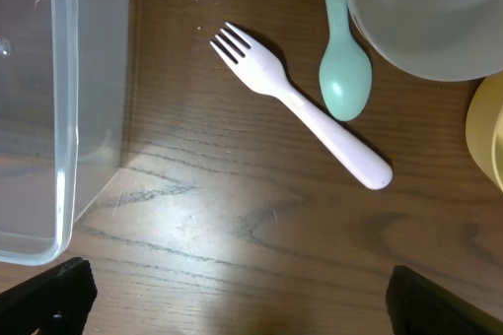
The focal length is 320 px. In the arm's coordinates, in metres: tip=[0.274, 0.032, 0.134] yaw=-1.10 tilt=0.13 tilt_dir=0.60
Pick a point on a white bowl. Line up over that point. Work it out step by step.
White bowl: at (452, 37)
Spot straight below the gripper: (240, 158)
Gap right in the picture ≈ 0.132 m
Gap up in the picture ≈ 0.082 m
Picture right, in the arm's axes = (cos(yaw), sin(yaw)) = (cos(-1.10), sin(-1.10)) = (0.454, -0.891)
Picture up, in the arm's axes = (-sin(yaw), cos(yaw)) = (0.891, 0.454)
Move = gap right · picture right + gap up · picture up = 0.132 · (0.454, -0.891) + 0.082 · (0.891, 0.454) = (0.133, -0.080) m
Goal = tip + move = (0.274, 0.032) + (0.133, -0.080) = (0.407, -0.048) m
Length of the move = √(0.133² + (-0.080)²) = 0.155 m
Lined up before the move (within 0.02 m)? 0.155 ≥ 0.02, so no
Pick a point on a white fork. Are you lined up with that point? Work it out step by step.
White fork: at (256, 67)
Spot straight below the gripper: (240, 158)
Gap right in the picture ≈ 0.010 m
Gap up in the picture ≈ 0.064 m
Picture right, in the arm's axes = (cos(yaw), sin(yaw)) = (cos(-1.10), sin(-1.10)) = (0.454, -0.891)
Picture up, in the arm's axes = (-sin(yaw), cos(yaw)) = (0.891, 0.454)
Move = gap right · picture right + gap up · picture up = 0.010 · (0.454, -0.891) + 0.064 · (0.891, 0.454) = (0.062, 0.020) m
Goal = tip + move = (0.274, 0.032) + (0.062, 0.020) = (0.336, 0.052) m
Length of the move = √(0.062² + 0.020²) = 0.065 m
Lined up (within 0.02 m)? 0.065 ≥ 0.02, so no
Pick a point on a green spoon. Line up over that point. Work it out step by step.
Green spoon: at (344, 67)
Spot straight below the gripper: (240, 158)
Gap right in the picture ≈ 0.066 m
Gap up in the picture ≈ 0.064 m
Picture right, in the arm's axes = (cos(yaw), sin(yaw)) = (cos(-1.10), sin(-1.10)) = (0.454, -0.891)
Picture up, in the arm's axes = (-sin(yaw), cos(yaw)) = (0.891, 0.454)
Move = gap right · picture right + gap up · picture up = 0.066 · (0.454, -0.891) + 0.064 · (0.891, 0.454) = (0.087, -0.030) m
Goal = tip + move = (0.274, 0.032) + (0.087, -0.030) = (0.361, 0.002) m
Length of the move = √(0.087² + (-0.030)²) = 0.092 m
Lined up before the move (within 0.02 m)? 0.092 ≥ 0.02, so no
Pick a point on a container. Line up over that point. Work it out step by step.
Container: at (25, 52)
Spot straight below the gripper: (240, 158)
Gap right in the picture ≈ -0.148 m
Gap up in the picture ≈ 0.074 m
Picture right, in the arm's axes = (cos(yaw), sin(yaw)) = (cos(-1.10), sin(-1.10)) = (0.454, -0.891)
Picture up, in the arm's axes = (-sin(yaw), cos(yaw)) = (0.891, 0.454)
Move = gap right · picture right + gap up · picture up = -0.148 · (0.454, -0.891) + 0.074 · (0.891, 0.454) = (-0.001, 0.165) m
Goal = tip + move = (0.274, 0.032) + (-0.001, 0.165) = (0.273, 0.197) m
Length of the move = √((-0.001)² + 0.165²) = 0.165 m
Lined up before the move (within 0.02 m)? 0.165 ≥ 0.02, so no
